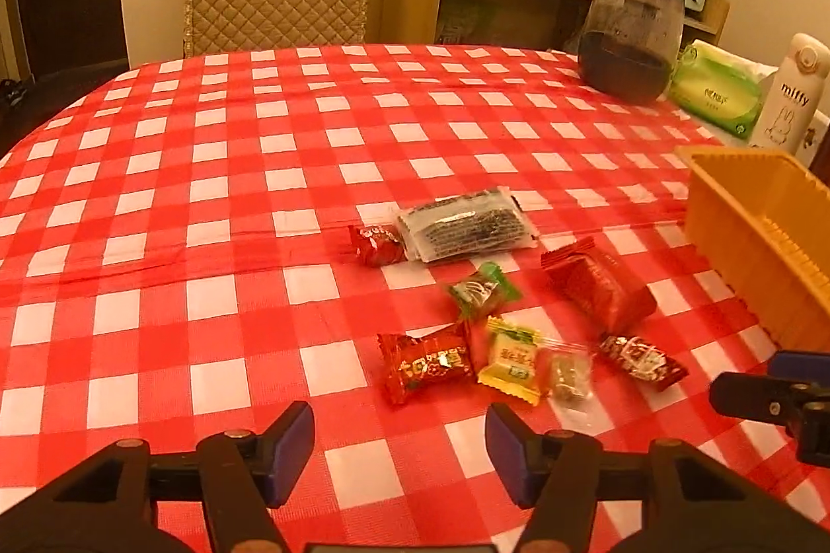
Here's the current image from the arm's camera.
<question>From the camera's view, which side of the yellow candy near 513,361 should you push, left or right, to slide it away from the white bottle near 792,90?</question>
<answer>right</answer>
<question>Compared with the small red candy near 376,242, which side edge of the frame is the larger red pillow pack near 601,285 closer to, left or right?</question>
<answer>right</answer>
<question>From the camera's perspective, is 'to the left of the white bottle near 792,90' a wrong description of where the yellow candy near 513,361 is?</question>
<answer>no</answer>
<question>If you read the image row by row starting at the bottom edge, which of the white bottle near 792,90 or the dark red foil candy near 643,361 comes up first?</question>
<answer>the dark red foil candy</answer>
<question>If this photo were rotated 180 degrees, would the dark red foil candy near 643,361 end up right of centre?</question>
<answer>no</answer>
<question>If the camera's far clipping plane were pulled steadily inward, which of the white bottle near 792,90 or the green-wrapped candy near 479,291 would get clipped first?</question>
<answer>the white bottle</answer>
